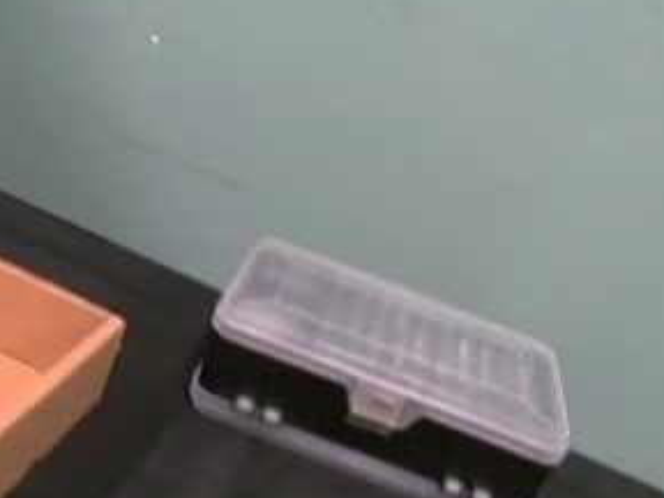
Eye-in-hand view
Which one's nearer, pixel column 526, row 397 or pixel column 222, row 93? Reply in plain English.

Pixel column 526, row 397 is closer.

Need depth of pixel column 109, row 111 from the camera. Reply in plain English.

Around 76.9 centimetres.

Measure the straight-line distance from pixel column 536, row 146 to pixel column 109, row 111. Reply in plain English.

That's roughly 35.3 centimetres.

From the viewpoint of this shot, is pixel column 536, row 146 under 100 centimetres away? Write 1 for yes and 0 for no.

1

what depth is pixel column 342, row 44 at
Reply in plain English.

70.3 centimetres or so.

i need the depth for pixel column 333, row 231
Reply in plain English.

The camera is 75.7 centimetres from pixel column 333, row 231.

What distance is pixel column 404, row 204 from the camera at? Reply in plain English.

It's roughly 73.4 centimetres from the lens.

